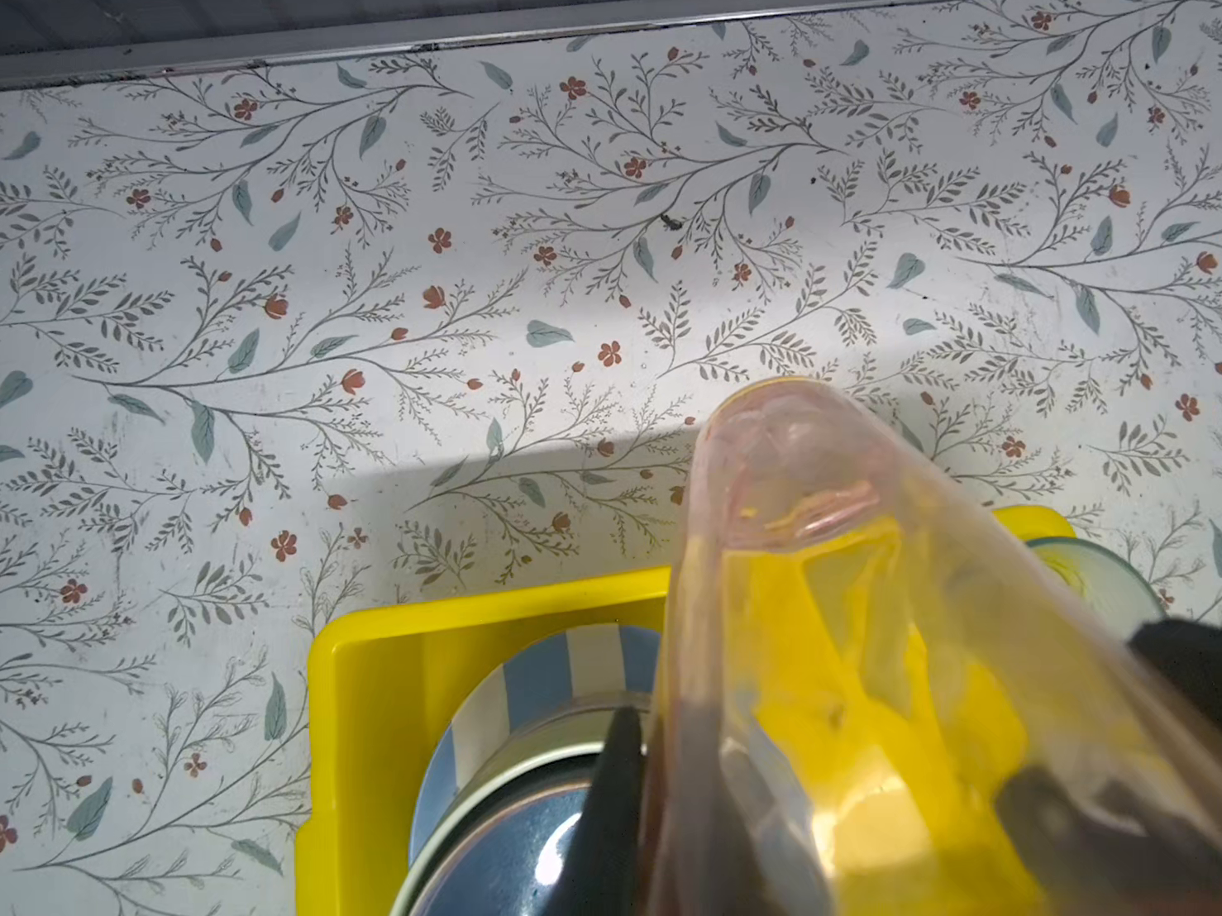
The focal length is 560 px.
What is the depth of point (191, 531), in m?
0.351
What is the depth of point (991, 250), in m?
0.401
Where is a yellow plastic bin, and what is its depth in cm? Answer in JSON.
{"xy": [400, 662], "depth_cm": 30.5}
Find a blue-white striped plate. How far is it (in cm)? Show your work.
Pixel: (599, 659)
Endpoints: (420, 791), (645, 628)
Span in the image = √((645 − 420)² + (791 − 628)²) = 278 px
Real span ≈ 13.8 cm
Distance from the camera = focal length × real span / span in the image = 560 × 13.8 / 278 = 27.8 cm
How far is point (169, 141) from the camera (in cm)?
39.7
